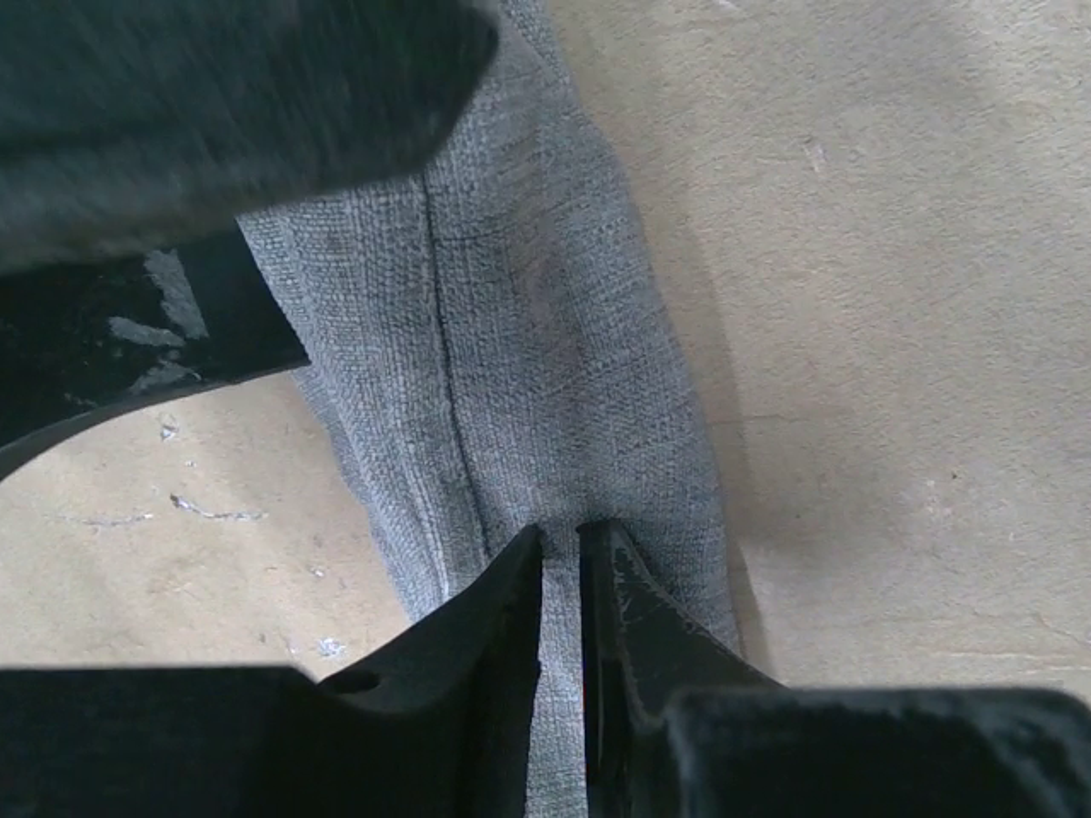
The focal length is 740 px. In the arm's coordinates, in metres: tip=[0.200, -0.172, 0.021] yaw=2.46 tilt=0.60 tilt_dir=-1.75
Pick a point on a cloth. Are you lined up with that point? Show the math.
Cloth: at (496, 379)
Where the gripper would land, going straight down: (595, 511)
Error right in the image ≈ -0.011 m
Error up in the image ≈ 0.035 m
Image right, in the arm's axes = (cos(yaw), sin(yaw)) = (cos(2.46), sin(2.46)) = (-0.777, 0.630)
Image up, in the arm's axes = (-sin(yaw), cos(yaw)) = (-0.630, -0.777)
Move = error right × image right + error up × image up = -0.011 × (-0.777, 0.630) + 0.035 × (-0.630, -0.777) = (-0.014, -0.034) m
Goal = tip + move = (0.200, -0.172) + (-0.014, -0.034) = (0.186, -0.206) m
Length of the move = √((-0.014)² + (-0.034)²) = 0.037 m
Lined up (within 0.02 m)? 0.037 ≥ 0.02, so no
